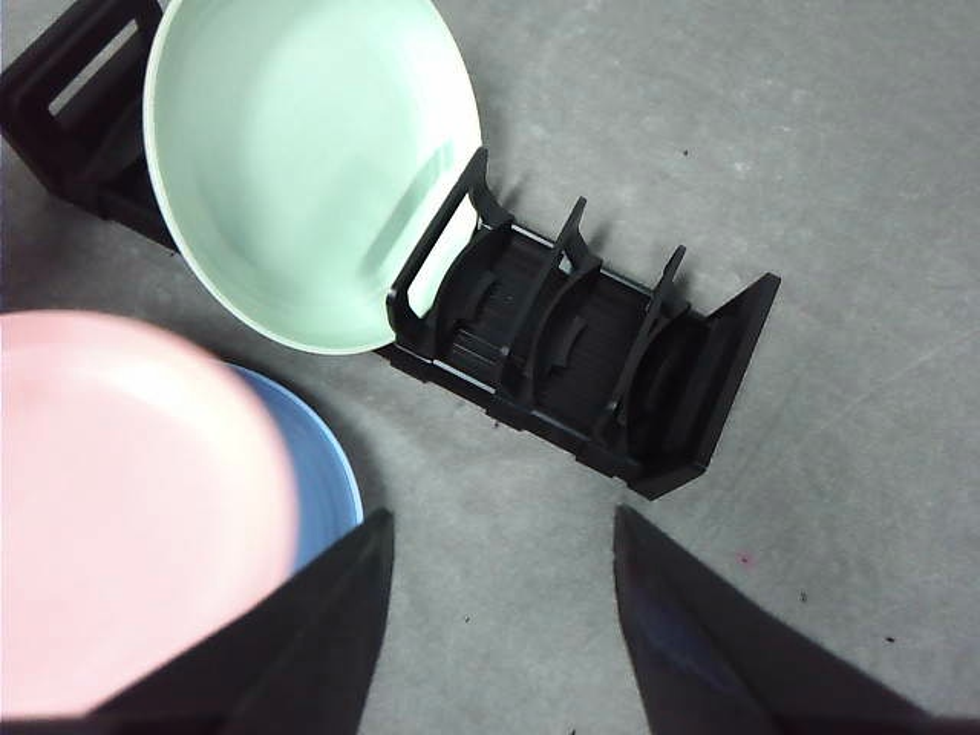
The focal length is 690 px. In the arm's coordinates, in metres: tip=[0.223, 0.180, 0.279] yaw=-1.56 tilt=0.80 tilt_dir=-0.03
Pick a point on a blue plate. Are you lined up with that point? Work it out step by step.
Blue plate: pixel (316, 461)
Going straight down, the gripper lands at: (472, 626)
Error right in the image: about -0.084 m
Error up in the image: about 0.077 m
Image right, in the arm's axes = (cos(yaw), sin(yaw)) = (cos(-1.56), sin(-1.56)) = (0.011, -1.000)
Image up, in the arm's axes = (-sin(yaw), cos(yaw)) = (1.000, 0.011)
Move = error right * image right + error up * image up = -0.084 * (0.011, -1.000) + 0.077 * (1.000, 0.011) = (0.076, 0.085) m
Goal = tip + move = (0.223, 0.180) + (0.076, 0.085) = (0.299, 0.265) m
Length of the move = sqrt(0.076^2 + 0.085^2) = 0.114 m
Lined up (within 0.02 m)? 0.114 >= 0.02, so no
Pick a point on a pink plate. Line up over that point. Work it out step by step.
Pink plate: pixel (123, 507)
Going straight down, the gripper lands at: (472, 626)
Error right in the image: about -0.150 m
Error up in the image: about 0.039 m
Image right, in the arm's axes = (cos(yaw), sin(yaw)) = (cos(-1.56), sin(-1.56)) = (0.011, -1.000)
Image up, in the arm's axes = (-sin(yaw), cos(yaw)) = (1.000, 0.011)
Move = error right * image right + error up * image up = -0.150 * (0.011, -1.000) + 0.039 * (1.000, 0.011) = (0.037, 0.150) m
Goal = tip + move = (0.223, 0.180) + (0.037, 0.150) = (0.260, 0.330) m
Length of the move = sqrt(0.037^2 + 0.150^2) = 0.154 m
Lined up before the move (within 0.02 m)? 0.154 >= 0.02, so no
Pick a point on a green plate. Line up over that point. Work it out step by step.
Green plate: pixel (299, 169)
Going straight down, the gripper lands at: (472, 626)
Error right in the image: about -0.097 m
Error up in the image: about 0.210 m
Image right, in the arm's axes = (cos(yaw), sin(yaw)) = (cos(-1.56), sin(-1.56)) = (0.011, -1.000)
Image up, in the arm's axes = (-sin(yaw), cos(yaw)) = (1.000, 0.011)
Move = error right * image right + error up * image up = -0.097 * (0.011, -1.000) + 0.210 * (1.000, 0.011) = (0.209, 0.099) m
Goal = tip + move = (0.223, 0.180) + (0.209, 0.099) = (0.432, 0.279) m
Length of the move = sqrt(0.209^2 + 0.099^2) = 0.231 m
Lined up before the move (within 0.02 m)? 0.231 >= 0.02, so no
